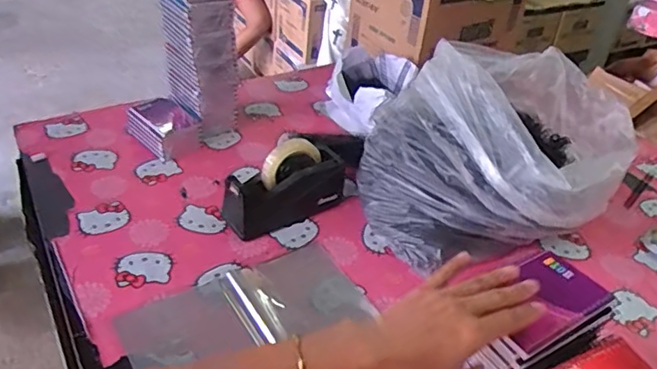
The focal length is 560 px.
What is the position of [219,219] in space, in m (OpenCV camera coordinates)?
(-0.189, 0.061, 0.969)

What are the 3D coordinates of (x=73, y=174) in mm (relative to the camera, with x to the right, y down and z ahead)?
(-482, -19, 1050)

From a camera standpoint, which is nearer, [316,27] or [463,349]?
[463,349]

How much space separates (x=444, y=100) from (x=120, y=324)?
1.867 feet

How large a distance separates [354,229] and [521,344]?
1.646 feet

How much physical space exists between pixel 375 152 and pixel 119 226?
0.455 metres

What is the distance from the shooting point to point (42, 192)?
1.003m

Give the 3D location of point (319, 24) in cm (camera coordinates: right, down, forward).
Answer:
(-4.5, -78.5, 274.8)

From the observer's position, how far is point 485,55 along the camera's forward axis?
0.994 metres

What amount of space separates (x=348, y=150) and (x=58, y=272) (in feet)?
1.807

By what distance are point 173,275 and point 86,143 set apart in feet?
1.555

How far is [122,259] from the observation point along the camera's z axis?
34.20 inches

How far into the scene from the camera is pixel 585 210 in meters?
0.801

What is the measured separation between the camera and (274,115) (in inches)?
51.84

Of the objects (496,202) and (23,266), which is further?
(23,266)

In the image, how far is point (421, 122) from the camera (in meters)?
0.861

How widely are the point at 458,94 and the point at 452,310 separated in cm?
48.8

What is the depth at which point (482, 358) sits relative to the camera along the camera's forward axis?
1.641ft

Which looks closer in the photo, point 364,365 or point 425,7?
point 364,365

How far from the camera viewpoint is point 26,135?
113.8 cm

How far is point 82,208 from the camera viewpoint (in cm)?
97.3

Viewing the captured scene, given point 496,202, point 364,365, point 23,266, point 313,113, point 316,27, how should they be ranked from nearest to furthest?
point 364,365 < point 496,202 < point 313,113 < point 23,266 < point 316,27

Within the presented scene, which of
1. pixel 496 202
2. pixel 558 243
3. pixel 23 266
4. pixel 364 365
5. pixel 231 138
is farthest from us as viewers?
pixel 23 266
